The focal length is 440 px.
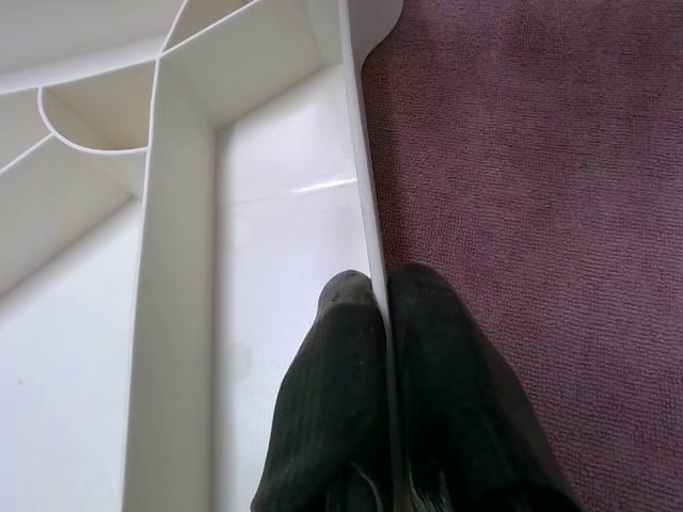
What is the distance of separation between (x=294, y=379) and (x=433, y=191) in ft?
0.310

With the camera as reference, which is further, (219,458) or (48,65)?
(48,65)

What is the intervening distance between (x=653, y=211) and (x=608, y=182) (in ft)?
0.047

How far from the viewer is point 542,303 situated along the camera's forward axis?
122 mm

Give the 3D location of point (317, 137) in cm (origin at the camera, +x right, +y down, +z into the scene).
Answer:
(-1.1, -4.5, 16.3)

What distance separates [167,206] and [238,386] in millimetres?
62

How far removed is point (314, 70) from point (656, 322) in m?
0.143

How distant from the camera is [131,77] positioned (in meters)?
0.162

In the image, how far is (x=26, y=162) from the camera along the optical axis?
0.151 metres

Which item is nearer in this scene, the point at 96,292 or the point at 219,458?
the point at 219,458

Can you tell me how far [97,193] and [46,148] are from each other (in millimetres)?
22

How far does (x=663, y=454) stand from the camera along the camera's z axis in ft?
0.339

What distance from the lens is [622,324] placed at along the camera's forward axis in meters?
0.115

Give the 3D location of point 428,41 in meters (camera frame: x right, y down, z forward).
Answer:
(0.031, -0.083, 0.166)

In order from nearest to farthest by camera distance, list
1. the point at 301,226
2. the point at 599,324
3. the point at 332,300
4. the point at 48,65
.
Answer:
the point at 332,300, the point at 599,324, the point at 301,226, the point at 48,65

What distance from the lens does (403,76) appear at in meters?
0.164

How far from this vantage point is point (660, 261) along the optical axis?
118 millimetres

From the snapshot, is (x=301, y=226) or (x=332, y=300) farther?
(x=301, y=226)

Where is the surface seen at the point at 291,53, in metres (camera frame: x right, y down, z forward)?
(-0.020, -0.077, 0.164)

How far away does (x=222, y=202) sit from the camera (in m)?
0.164

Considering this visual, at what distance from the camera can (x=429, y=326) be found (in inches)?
2.72

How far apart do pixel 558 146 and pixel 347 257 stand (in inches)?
2.97

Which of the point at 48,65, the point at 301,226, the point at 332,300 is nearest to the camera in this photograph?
the point at 332,300
